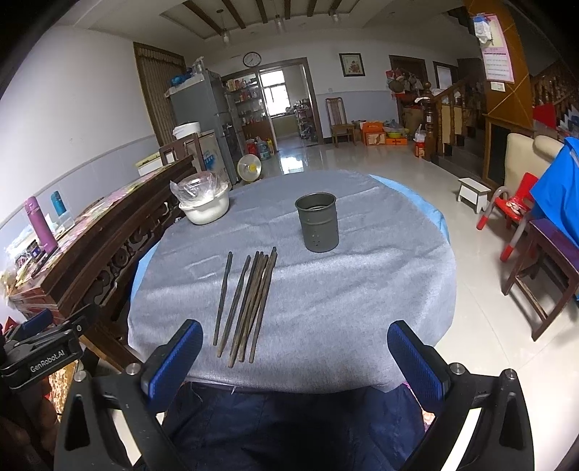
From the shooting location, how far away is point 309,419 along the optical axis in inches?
9.30

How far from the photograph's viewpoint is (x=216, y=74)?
2260 millimetres

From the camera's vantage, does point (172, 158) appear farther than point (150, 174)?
Yes

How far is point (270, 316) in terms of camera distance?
0.34 metres

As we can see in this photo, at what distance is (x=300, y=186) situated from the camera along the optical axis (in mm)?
749

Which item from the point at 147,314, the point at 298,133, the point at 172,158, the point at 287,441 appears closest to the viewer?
the point at 287,441

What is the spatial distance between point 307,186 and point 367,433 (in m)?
0.71

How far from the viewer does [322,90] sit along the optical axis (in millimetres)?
3437

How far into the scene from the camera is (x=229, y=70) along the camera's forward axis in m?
3.07

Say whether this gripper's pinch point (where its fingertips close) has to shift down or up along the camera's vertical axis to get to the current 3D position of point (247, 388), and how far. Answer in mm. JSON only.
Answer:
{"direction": "down", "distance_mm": 137}

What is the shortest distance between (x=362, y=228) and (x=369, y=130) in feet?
12.95

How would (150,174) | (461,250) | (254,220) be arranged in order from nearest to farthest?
1. (254,220)
2. (150,174)
3. (461,250)

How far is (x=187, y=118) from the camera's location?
227.4 cm

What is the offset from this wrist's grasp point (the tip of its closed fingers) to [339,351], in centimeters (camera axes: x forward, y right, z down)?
(13.7, 6.1, 8.8)

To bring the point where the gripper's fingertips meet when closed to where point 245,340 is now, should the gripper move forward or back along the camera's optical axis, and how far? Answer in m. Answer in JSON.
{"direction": "forward", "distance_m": 0.177}

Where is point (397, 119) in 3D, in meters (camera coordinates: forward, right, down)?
(3.651, 2.206, -2.875)

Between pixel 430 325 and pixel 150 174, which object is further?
pixel 150 174

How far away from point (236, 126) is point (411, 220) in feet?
11.91

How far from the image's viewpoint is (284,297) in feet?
1.20

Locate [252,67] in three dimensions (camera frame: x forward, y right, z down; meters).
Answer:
(3.103, -0.757, -3.619)

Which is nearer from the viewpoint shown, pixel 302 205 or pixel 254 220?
pixel 302 205

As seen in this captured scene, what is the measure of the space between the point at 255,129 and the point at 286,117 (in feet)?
2.68

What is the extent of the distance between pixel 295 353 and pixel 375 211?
39.4 cm

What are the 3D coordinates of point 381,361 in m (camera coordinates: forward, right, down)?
(0.240, 0.112, 0.132)

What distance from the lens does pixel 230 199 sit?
2.635 ft

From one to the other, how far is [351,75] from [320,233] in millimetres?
4617

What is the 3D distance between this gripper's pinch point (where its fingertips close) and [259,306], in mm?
235
